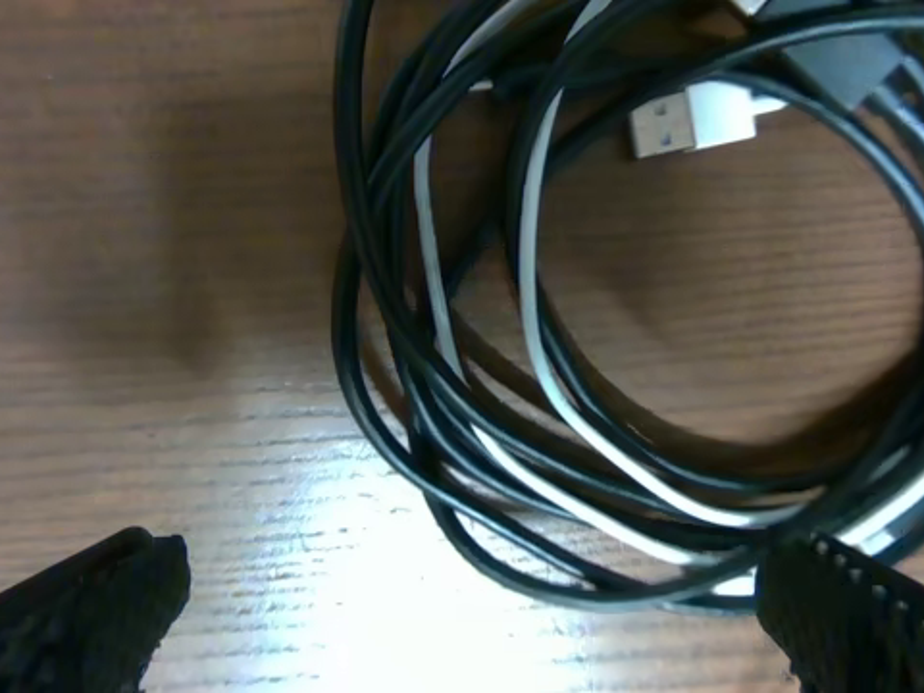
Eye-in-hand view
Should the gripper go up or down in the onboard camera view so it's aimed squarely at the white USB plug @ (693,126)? up
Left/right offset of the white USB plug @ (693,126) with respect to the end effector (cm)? 4.6 to the right
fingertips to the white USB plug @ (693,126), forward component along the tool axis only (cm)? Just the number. 6.6
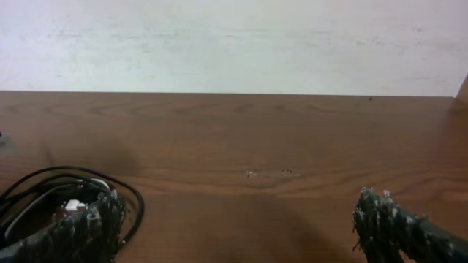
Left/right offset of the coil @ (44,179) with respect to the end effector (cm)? 27.7 to the left
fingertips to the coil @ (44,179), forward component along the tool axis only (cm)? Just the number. 21.0
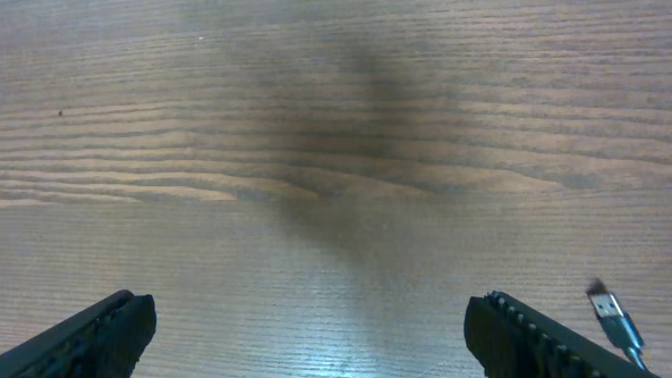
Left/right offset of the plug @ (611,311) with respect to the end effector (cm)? 17.8 to the right
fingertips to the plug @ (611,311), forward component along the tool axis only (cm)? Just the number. 9.0
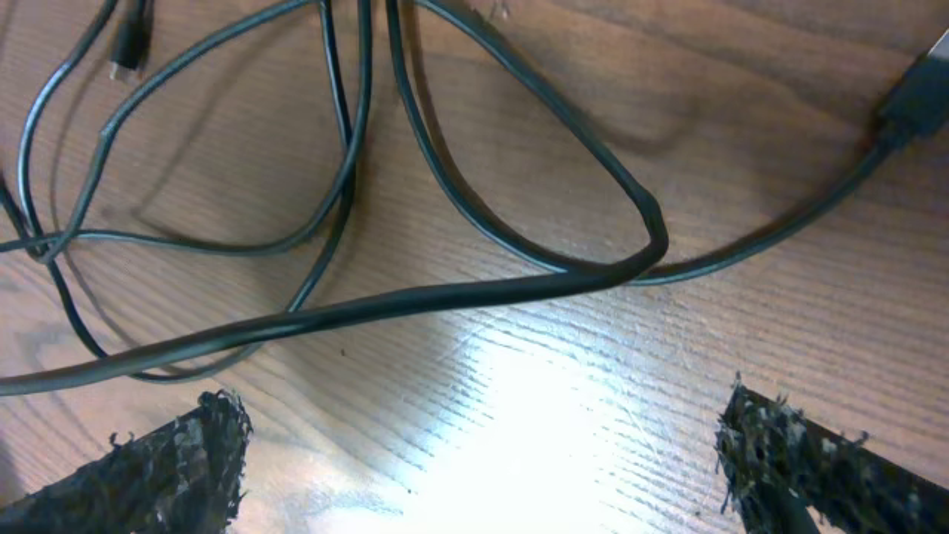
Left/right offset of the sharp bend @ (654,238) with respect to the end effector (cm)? 6.0 to the right
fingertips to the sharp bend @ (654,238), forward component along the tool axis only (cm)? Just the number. 7.5
